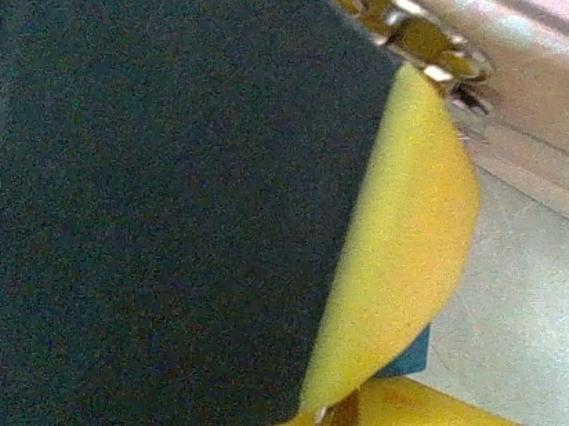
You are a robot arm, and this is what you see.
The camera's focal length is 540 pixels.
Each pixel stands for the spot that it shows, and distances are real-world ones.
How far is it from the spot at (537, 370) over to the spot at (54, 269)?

My estimate is 116 mm.

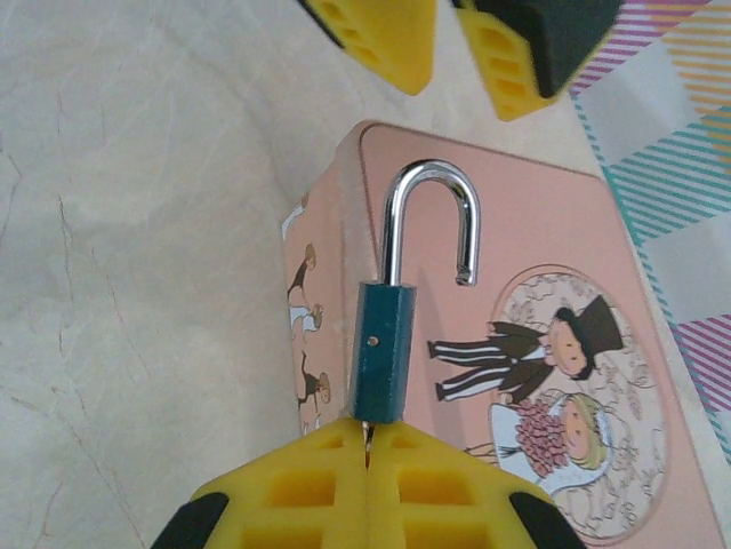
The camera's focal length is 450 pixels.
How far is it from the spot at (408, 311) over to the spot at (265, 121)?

My estimate is 210 mm.

